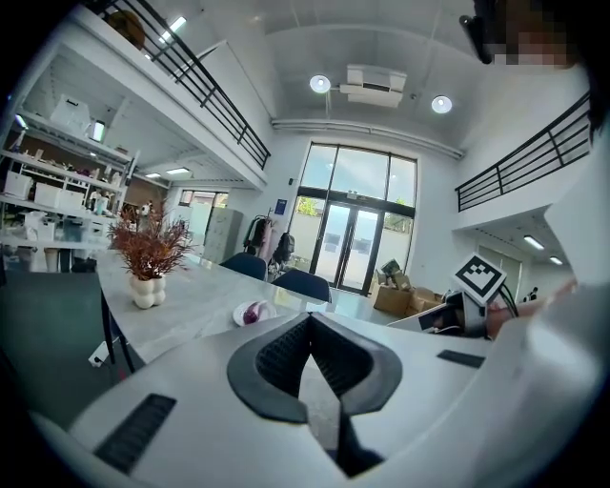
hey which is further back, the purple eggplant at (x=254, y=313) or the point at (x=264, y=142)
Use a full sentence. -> Of the purple eggplant at (x=254, y=313) and the point at (x=264, y=142), the more distant from the viewpoint is the point at (x=264, y=142).
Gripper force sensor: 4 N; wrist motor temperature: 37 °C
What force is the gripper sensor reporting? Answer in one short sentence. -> The gripper force sensor is reporting 4 N.
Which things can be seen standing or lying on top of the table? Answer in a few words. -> A vase of reddish plants and a plate with a purple item
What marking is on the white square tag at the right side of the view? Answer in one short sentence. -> It has a blocky black-and-white pattern, like a fiducial marker.
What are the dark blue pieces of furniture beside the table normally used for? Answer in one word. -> Sitting
